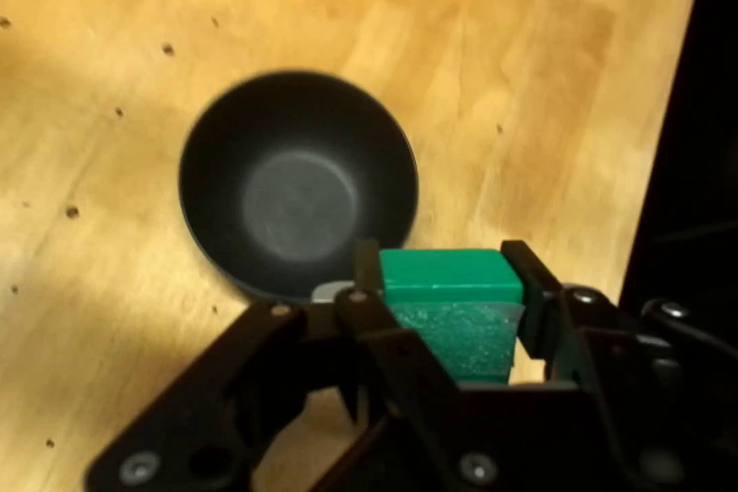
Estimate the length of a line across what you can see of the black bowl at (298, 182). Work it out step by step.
True size ≈ 17.7 cm
Opposite edges: (199, 245), (391, 116)
Size in pixels = √((391 - 199)² + (245 - 116)²) = 231 px
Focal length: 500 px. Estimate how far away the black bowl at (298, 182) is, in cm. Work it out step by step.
Distance = focal length × true size / size in pixels = 500 × 17.7 / 231 = 38.3 cm
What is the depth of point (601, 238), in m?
0.452
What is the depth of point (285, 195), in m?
0.417
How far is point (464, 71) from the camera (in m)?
0.476
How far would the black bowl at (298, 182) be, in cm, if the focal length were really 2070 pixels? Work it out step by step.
Distance = focal length × true size / size in pixels = 2070 × 17.7 / 231 = 158.6 cm
